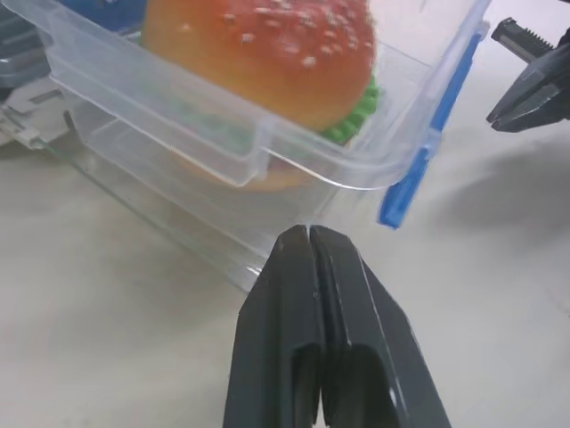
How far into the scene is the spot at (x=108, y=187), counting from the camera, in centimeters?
about 16.9 cm
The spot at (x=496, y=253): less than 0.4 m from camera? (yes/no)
yes
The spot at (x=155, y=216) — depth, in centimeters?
about 16.5 cm
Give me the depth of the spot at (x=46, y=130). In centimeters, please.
about 16.6 cm
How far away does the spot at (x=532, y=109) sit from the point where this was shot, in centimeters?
about 18.4 cm
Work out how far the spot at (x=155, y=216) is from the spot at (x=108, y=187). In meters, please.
about 0.028 m
